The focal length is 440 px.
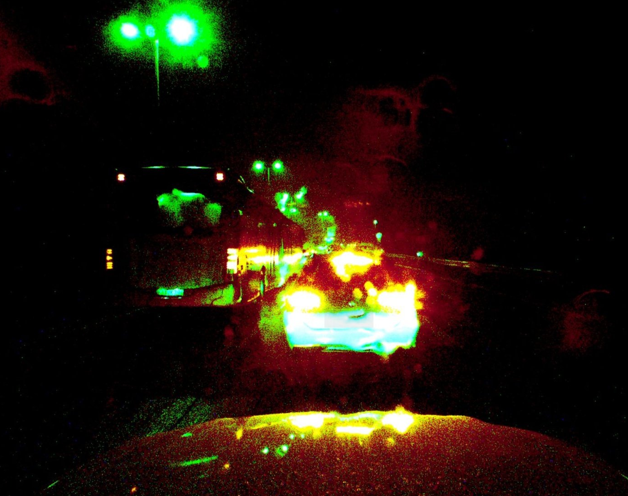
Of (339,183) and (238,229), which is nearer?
(339,183)

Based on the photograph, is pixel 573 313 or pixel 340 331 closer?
pixel 340 331

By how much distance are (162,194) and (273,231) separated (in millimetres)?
5794

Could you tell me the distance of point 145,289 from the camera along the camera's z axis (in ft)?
27.6

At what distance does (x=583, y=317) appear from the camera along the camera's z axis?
884 cm

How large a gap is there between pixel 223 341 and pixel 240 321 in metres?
1.53

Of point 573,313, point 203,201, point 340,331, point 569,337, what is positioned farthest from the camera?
point 573,313

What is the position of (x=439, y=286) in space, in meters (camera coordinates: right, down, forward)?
(4.70, 1.41, 16.34)

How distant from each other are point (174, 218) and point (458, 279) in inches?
551

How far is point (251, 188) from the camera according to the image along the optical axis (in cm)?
1125

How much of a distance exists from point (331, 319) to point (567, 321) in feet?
19.0

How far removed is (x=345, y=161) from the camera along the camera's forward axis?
5.22 m

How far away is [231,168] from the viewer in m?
8.43

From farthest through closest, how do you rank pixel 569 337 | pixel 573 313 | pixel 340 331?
pixel 573 313 → pixel 569 337 → pixel 340 331

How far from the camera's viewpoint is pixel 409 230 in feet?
199

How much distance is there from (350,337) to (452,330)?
10.9ft

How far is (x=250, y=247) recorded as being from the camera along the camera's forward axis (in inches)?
376

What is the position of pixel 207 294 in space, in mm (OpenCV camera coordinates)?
(-1991, 868, 8352)

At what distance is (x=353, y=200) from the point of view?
5266 millimetres

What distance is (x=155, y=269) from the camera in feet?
27.5

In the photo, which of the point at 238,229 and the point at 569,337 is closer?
the point at 569,337

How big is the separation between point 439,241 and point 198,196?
42290 mm

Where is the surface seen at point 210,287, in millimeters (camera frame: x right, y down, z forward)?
(-1937, 720, 8352)
